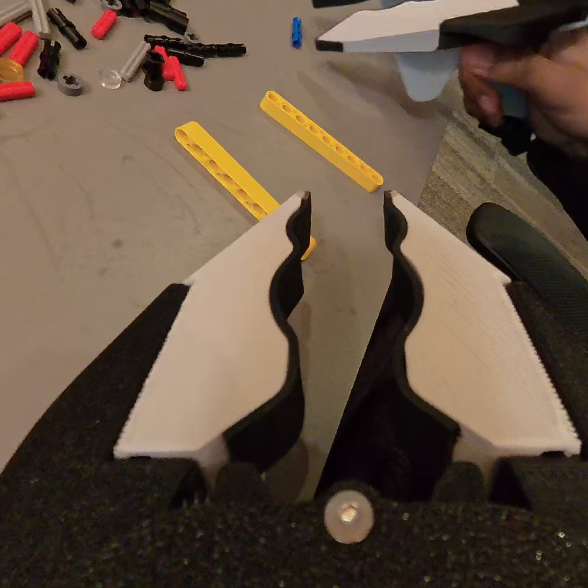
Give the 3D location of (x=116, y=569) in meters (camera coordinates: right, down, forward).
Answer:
(-0.018, 0.029, 0.055)

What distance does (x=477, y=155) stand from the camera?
1.734 metres

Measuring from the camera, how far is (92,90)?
164mm

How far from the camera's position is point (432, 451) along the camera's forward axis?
73 mm

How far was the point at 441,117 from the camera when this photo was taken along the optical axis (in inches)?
11.23

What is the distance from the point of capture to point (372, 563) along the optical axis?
5.2cm

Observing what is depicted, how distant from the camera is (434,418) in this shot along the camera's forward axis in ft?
0.226

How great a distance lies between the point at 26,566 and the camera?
0.060 meters

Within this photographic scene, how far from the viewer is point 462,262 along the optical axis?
0.316 ft

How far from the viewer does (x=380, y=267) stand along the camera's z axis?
0.655 feet
